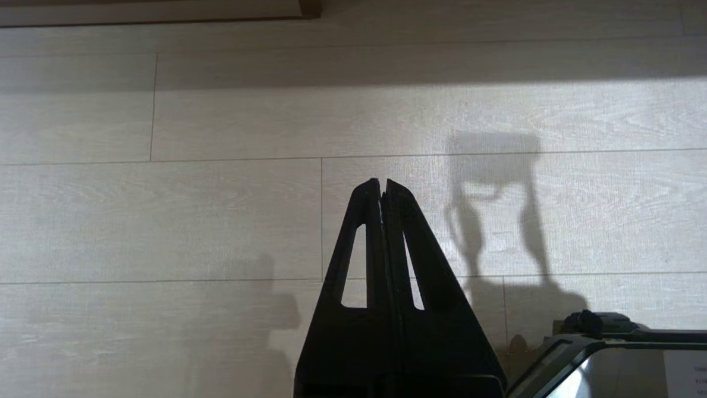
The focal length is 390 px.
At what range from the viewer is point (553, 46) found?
662 mm

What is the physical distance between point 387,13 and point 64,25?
0.569 meters

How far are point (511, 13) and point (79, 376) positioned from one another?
0.923m

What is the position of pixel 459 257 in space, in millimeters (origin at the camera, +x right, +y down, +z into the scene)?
(167, 92, 611)

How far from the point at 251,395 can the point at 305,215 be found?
28.8cm

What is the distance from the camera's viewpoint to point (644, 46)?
0.659 metres

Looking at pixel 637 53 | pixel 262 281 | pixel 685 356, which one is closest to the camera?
pixel 685 356

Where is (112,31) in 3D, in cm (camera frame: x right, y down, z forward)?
(-42.7, -29.7, 67.9)

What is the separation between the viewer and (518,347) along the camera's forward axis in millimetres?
588

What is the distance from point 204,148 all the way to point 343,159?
23.3 cm

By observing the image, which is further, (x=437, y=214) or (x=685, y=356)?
(x=437, y=214)

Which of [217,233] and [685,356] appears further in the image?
[217,233]

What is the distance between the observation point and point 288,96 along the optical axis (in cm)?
65.7

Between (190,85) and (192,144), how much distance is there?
4.13 inches

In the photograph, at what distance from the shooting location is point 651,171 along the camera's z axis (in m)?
0.627

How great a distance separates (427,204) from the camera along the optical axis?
62.2cm

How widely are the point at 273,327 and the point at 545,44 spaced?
2.126ft

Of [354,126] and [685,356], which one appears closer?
[685,356]

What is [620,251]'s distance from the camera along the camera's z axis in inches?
23.97

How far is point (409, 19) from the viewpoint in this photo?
67.4cm

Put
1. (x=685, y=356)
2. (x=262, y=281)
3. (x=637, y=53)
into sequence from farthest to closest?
(x=637, y=53)
(x=262, y=281)
(x=685, y=356)

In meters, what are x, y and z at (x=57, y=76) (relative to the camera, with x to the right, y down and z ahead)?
(-0.517, -0.214, 0.667)

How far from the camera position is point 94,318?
1.973 ft
